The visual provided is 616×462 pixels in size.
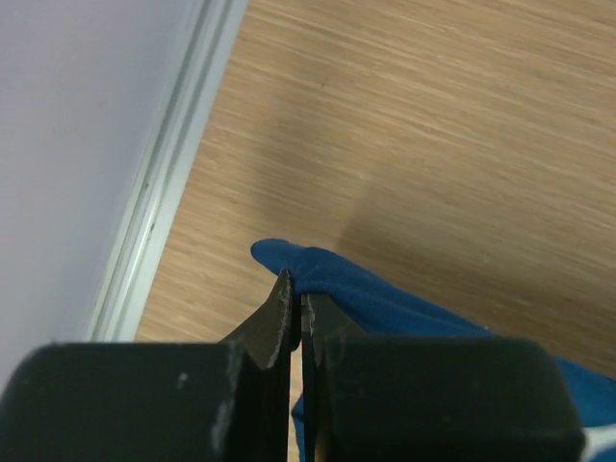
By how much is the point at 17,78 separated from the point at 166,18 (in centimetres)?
19.0

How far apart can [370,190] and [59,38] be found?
30.5 cm

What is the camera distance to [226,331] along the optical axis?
0.42 metres

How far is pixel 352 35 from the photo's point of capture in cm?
40.2

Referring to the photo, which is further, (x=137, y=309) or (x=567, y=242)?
(x=137, y=309)

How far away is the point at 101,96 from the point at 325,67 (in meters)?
0.23

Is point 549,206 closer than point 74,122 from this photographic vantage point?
No

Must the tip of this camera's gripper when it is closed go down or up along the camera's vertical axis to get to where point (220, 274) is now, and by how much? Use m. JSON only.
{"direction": "down", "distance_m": 0.028}

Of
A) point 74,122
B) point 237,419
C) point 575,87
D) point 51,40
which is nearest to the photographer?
point 237,419

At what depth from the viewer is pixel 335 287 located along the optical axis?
0.412 ft

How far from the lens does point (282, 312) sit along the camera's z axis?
0.10m

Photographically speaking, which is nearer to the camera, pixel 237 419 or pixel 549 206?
pixel 237 419

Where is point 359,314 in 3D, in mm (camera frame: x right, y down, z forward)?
(17, 27, 128)

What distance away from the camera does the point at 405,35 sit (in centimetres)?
39.7

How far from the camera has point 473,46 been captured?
391 mm

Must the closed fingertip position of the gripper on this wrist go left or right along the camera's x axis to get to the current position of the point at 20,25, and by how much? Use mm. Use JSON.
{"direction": "left", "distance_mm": 201}

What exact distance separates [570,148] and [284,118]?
11.80 inches

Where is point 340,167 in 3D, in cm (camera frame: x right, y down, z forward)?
(3.4, -7.0, 40.7)

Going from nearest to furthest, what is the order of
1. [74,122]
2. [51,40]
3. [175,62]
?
[51,40] → [74,122] → [175,62]

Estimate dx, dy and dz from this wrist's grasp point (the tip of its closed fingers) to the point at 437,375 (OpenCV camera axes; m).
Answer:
(0.014, -0.006, -0.117)

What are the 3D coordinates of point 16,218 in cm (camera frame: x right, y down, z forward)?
(-25.1, -1.2, 32.0)

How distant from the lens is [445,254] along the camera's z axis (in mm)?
401

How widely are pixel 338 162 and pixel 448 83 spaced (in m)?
0.14

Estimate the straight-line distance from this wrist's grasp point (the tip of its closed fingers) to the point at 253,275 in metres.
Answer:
0.28

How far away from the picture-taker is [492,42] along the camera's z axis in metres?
0.39

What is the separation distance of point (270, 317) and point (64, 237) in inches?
14.80

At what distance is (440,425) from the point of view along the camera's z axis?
30 mm
